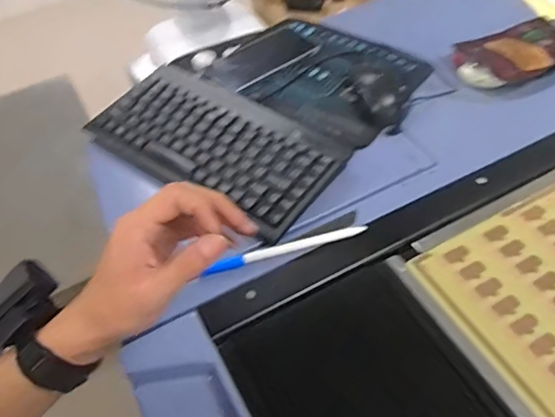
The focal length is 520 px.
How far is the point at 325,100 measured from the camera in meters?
0.66

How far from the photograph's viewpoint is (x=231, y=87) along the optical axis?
67.2cm

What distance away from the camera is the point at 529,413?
0.40 m

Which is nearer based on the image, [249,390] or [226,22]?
[249,390]

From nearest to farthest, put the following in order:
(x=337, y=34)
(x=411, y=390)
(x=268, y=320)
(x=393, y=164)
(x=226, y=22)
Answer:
1. (x=411, y=390)
2. (x=268, y=320)
3. (x=393, y=164)
4. (x=337, y=34)
5. (x=226, y=22)

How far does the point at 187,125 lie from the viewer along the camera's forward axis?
60.3 cm

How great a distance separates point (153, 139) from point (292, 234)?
0.682ft

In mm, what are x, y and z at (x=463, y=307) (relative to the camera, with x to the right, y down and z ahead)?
(167, 89, 465)

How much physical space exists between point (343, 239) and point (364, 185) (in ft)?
0.26

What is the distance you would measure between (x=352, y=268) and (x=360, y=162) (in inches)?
5.65

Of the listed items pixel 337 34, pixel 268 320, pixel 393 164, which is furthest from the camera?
pixel 337 34

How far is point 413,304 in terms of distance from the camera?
0.46m

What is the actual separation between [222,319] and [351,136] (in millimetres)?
273

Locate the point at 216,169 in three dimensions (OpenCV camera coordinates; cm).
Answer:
(-6.6, -4.1, 55.6)

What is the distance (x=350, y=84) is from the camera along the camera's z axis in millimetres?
669

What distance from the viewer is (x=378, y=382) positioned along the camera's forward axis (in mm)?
425

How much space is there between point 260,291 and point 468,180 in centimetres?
25.9

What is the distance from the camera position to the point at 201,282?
1.597 feet

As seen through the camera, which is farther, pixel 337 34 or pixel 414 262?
pixel 337 34

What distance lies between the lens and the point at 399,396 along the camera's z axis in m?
0.41

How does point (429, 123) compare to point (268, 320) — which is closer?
point (268, 320)

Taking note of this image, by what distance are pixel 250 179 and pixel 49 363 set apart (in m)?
0.26

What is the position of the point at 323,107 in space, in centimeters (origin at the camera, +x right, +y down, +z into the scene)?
(5.8, -12.6, 64.8)
